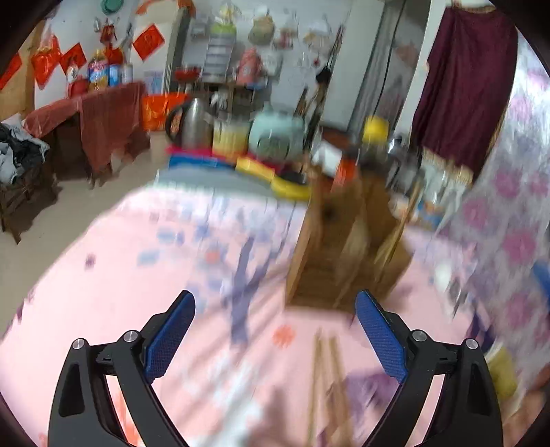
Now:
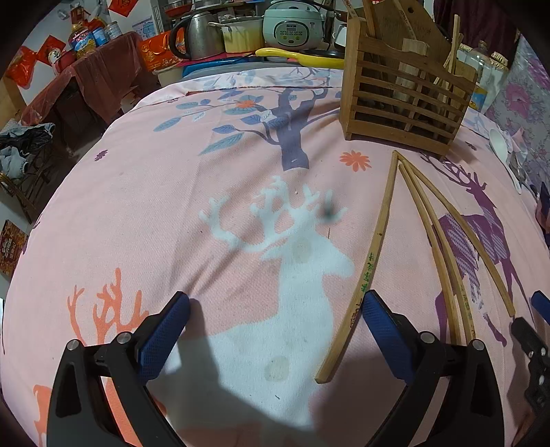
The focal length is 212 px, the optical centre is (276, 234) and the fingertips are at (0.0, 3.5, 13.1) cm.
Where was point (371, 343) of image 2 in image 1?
out of view
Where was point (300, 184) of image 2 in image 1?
[240, 358]
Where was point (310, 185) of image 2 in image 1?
[247, 359]
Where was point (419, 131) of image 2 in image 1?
[349, 302]
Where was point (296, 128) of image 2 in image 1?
[247, 299]
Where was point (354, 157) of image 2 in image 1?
[284, 332]
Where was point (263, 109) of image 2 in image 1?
[225, 270]
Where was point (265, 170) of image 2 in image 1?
[218, 343]
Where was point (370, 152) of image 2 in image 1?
[299, 326]
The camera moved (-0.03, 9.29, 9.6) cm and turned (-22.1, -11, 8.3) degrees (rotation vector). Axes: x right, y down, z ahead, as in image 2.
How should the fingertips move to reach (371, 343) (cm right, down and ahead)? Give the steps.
In image 1: out of view, so can't triangulate
Depth: about 9.6 cm
Right of the camera: about 5.2 cm
Down from the camera: about 6.0 cm
From the fingertips = (right, down, depth) - fingertips = (5.2, 6.0, 9.6) - (0.0, 3.5, 13.1) = (5.2, 2.5, -3.5) cm
Between the fingers? no
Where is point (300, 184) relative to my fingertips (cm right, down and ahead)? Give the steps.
In image 1: (240, 358)
Lens distortion: too large to triangulate
Depth: about 15.8 cm
Right of the camera = (x - centre x) * depth / focal length = (300 - 276) * 15.8 / 212 = 1.8 cm
Down from the camera = (y - centre y) * depth / focal length = (184 - 234) * 15.8 / 212 = -3.7 cm
From the fingertips = (right, down, depth) - fingertips = (1.8, -3.7, 15.8) - (0.0, 3.5, 13.1) = (1.8, -7.2, 2.7) cm
Between the fingers? no
